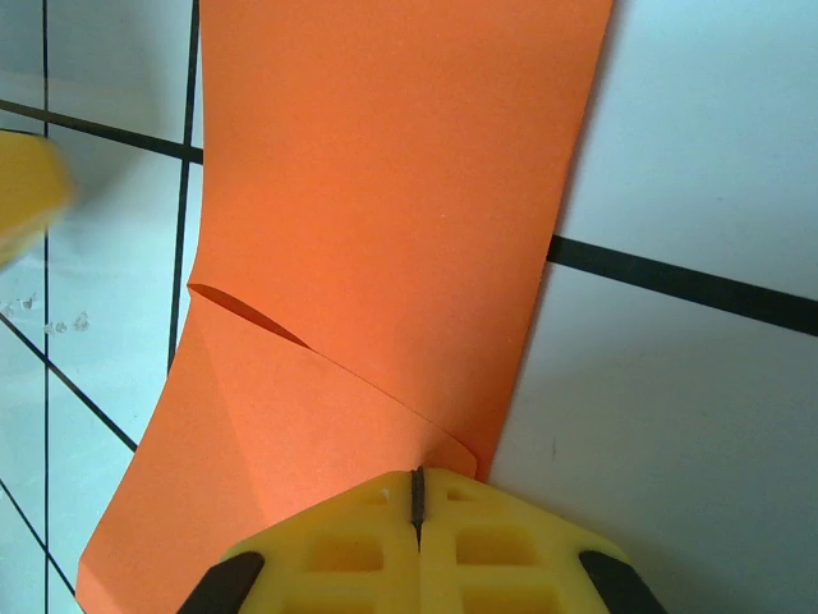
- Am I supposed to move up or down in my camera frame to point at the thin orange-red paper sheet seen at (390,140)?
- Up.
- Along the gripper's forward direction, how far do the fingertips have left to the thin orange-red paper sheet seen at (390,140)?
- 2.8 cm.
